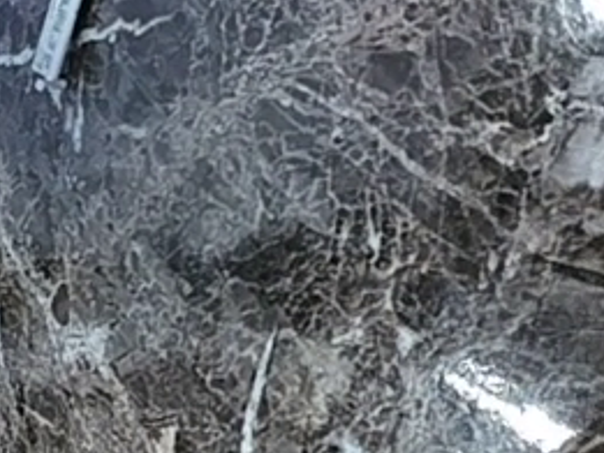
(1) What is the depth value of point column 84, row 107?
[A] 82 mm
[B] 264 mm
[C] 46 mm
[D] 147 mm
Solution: [B]
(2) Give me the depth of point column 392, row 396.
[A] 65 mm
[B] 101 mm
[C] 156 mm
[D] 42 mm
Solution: [C]
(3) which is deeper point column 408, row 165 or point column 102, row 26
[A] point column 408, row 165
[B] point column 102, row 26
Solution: [B]
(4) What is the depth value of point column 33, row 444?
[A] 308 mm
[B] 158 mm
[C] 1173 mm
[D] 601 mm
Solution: [A]
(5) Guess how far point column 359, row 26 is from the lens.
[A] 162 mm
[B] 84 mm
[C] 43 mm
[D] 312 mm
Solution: [A]
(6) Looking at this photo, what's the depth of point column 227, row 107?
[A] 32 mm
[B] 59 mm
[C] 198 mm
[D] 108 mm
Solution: [C]
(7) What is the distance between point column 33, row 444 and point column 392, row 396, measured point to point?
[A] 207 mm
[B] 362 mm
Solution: [A]
